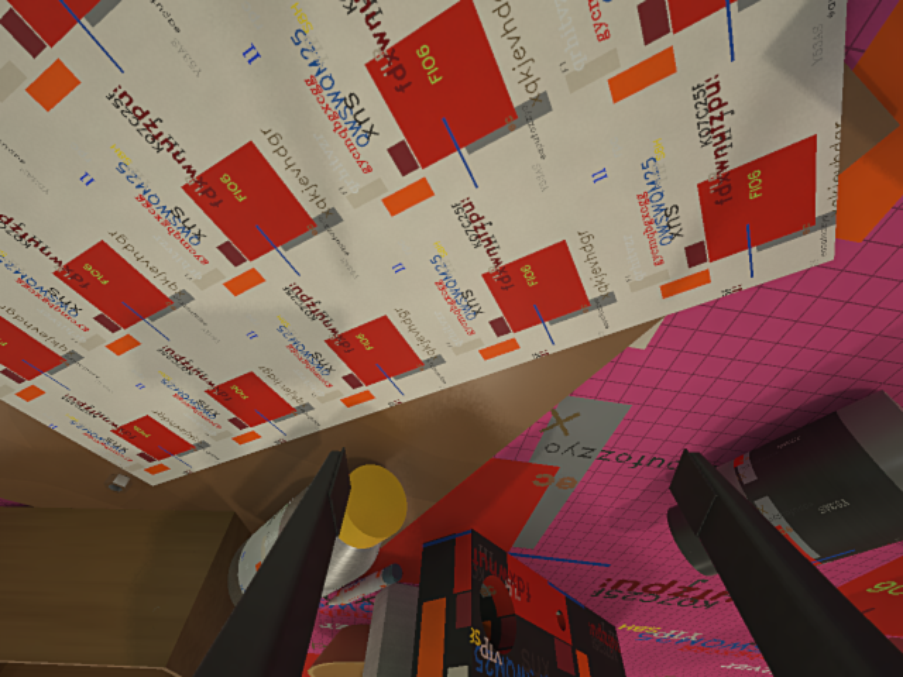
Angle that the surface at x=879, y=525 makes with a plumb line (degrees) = 68
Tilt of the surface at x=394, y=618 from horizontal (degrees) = 90
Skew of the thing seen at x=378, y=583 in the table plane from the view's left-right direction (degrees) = 49
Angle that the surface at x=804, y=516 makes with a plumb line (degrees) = 40
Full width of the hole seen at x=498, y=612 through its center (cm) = 3.5
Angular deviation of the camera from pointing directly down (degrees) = 41
